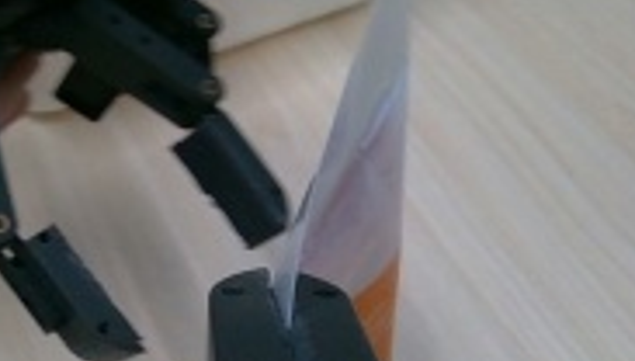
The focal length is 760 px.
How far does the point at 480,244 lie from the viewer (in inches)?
13.92

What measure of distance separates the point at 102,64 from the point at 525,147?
240mm

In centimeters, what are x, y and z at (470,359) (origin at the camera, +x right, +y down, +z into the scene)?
(6.2, 7.4, 31.6)

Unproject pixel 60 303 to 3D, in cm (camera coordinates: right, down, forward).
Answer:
(-6.5, 3.1, 18.1)

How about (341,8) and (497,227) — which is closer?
(497,227)

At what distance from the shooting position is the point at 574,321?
1.092ft

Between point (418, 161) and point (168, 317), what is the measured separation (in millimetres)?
146

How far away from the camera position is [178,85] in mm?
220

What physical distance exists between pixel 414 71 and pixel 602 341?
0.170 meters

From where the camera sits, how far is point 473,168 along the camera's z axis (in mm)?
382

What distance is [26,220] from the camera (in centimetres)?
33.9

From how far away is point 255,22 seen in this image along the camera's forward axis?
40.5cm

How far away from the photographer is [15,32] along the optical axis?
207 millimetres

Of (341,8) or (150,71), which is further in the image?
(341,8)

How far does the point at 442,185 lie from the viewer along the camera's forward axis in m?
0.374

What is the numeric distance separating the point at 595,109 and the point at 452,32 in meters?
0.085

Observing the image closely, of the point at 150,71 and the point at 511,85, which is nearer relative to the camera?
the point at 150,71
